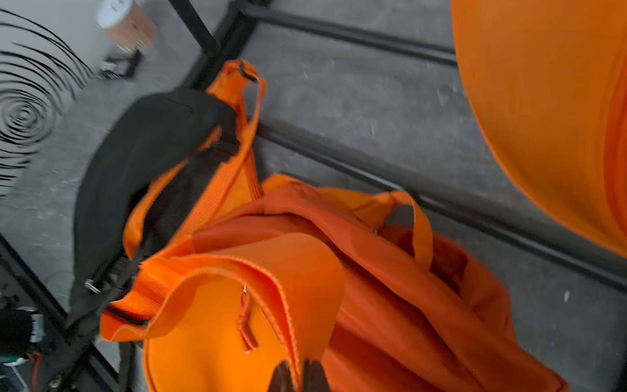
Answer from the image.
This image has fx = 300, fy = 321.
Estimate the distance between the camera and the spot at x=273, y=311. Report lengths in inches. 3.6 inches
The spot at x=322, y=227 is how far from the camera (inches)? 10.0 inches
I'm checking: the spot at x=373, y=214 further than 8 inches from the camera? yes
